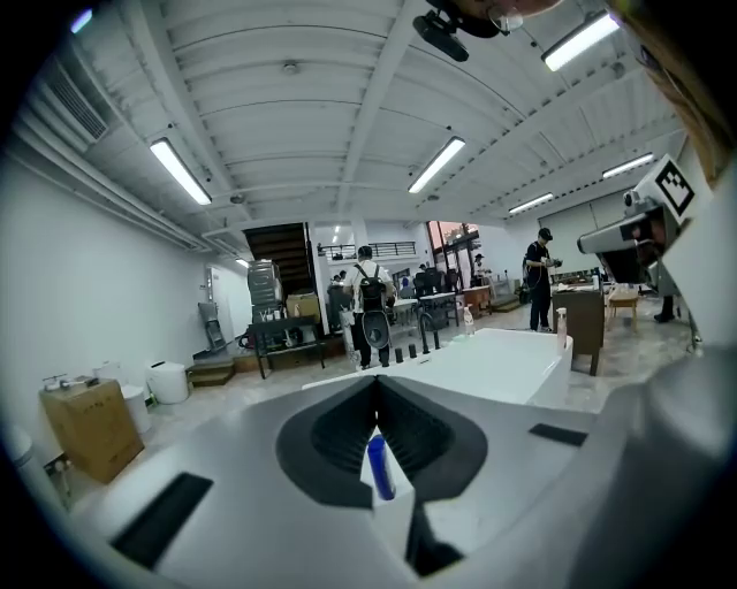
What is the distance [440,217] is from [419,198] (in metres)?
0.986

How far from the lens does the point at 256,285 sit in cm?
289.4

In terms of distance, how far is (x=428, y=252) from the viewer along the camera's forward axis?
18.229ft

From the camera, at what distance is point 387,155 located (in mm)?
2068

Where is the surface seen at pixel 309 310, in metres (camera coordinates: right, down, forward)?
(-1.108, 0.326, 2.996)

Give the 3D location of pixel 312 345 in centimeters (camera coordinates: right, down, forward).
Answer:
(-92.0, 84.9, 259.0)

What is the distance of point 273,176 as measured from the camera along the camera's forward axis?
2.036 metres

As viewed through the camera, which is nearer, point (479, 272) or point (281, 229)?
point (281, 229)

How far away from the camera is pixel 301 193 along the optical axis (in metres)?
2.612

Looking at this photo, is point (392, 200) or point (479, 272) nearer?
point (392, 200)

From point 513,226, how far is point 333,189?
5.570 meters

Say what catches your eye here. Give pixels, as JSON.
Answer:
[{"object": "bottle", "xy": [379, 467]}]

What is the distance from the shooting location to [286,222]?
3024 millimetres

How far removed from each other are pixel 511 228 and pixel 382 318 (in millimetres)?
5604

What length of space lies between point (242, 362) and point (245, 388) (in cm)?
79.4

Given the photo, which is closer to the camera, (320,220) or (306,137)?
(306,137)

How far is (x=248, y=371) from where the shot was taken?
2538mm

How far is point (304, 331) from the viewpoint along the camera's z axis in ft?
10.161
